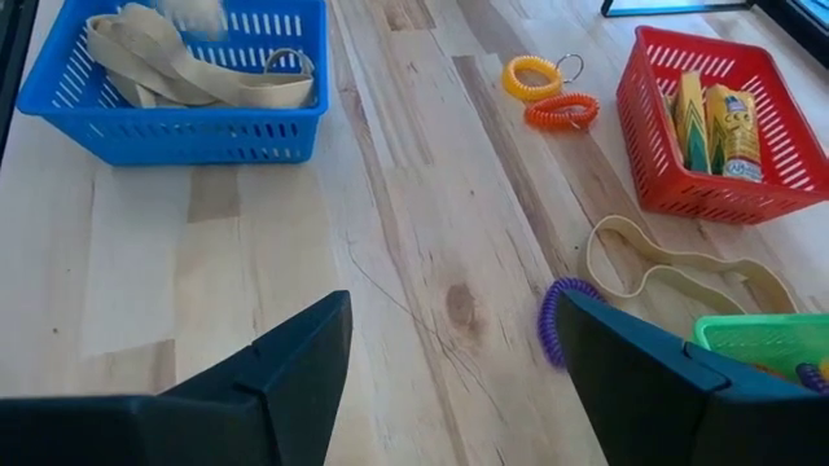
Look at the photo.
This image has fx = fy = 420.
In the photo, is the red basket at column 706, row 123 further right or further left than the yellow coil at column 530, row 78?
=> right
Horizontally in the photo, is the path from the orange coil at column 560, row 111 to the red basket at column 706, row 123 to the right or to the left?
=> right
